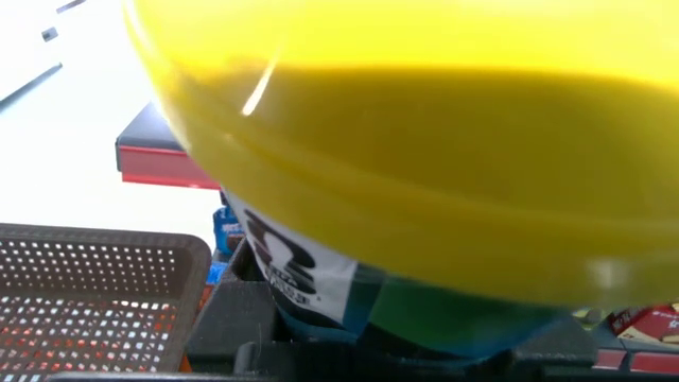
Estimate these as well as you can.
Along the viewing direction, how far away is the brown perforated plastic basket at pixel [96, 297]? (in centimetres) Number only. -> 38.4
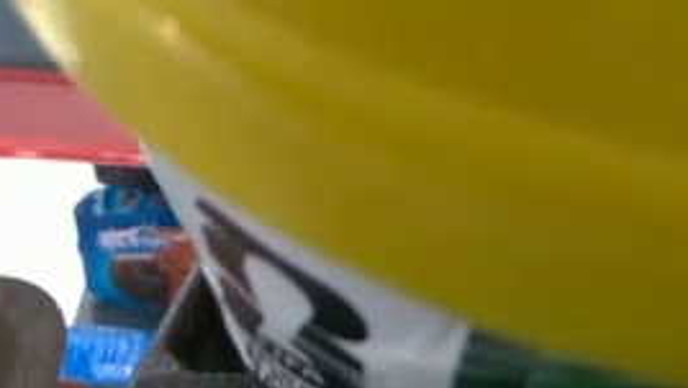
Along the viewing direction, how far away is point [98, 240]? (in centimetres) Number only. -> 74.8
